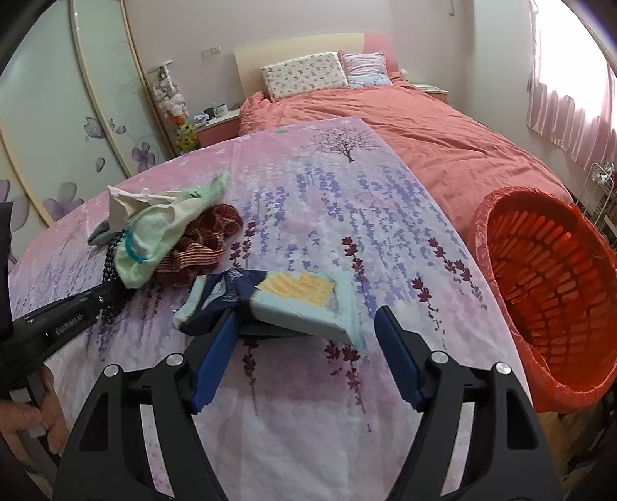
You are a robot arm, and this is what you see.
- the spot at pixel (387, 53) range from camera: 156.4 centimetres
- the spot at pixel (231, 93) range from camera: 171.7 centimetres
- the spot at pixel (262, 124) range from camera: 120.5 centimetres
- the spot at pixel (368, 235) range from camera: 18.1 centimetres
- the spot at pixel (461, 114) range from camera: 107.9 centimetres
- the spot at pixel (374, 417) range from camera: 9.7 centimetres
